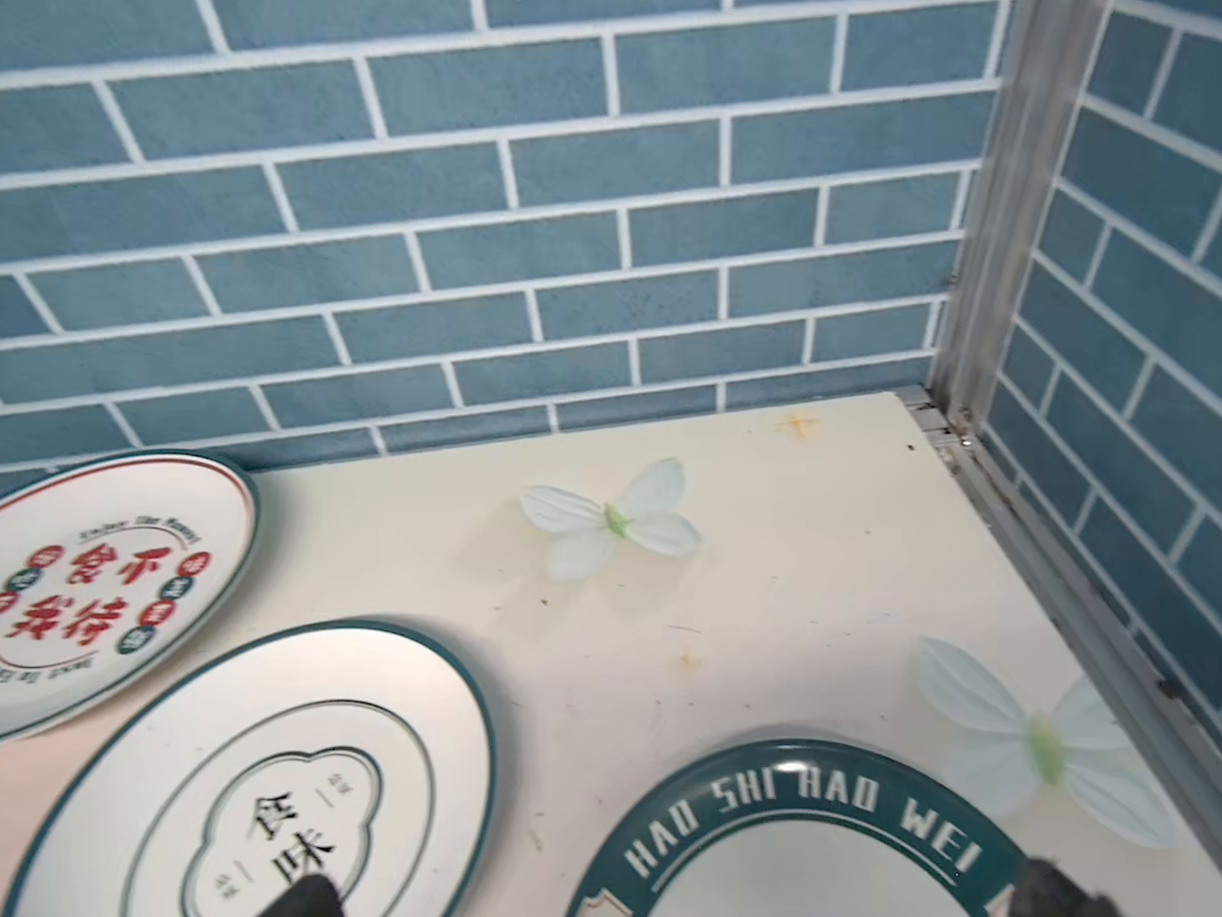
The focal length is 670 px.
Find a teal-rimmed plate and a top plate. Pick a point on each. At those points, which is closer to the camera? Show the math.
Teal-rimmed plate: pixel (310, 759), depth ~ 30.1 cm
Top plate: pixel (64, 584), depth ~ 39.1 cm
Comparison: 30.1 < 39.1
Closer: teal-rimmed plate
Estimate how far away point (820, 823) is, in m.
0.27
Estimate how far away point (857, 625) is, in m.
0.35
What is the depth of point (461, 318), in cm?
44.1
